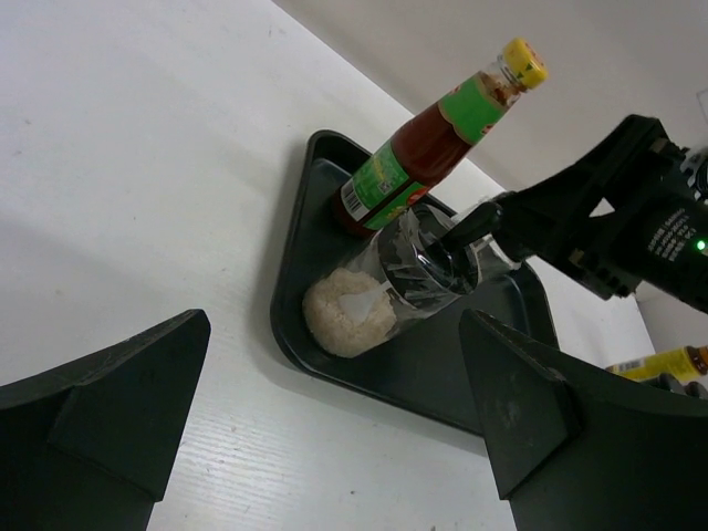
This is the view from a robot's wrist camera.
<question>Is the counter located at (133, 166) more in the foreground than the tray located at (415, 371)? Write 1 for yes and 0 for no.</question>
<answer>1</answer>
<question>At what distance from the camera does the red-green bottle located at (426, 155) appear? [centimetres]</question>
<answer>31.3 cm.</answer>
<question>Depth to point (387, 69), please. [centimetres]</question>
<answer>56.9 cm.</answer>
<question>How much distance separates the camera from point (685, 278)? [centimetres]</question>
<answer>23.9 cm.</answer>
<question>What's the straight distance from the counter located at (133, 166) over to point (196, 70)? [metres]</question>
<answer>0.129 m.</answer>
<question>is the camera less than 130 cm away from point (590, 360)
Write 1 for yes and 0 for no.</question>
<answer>1</answer>
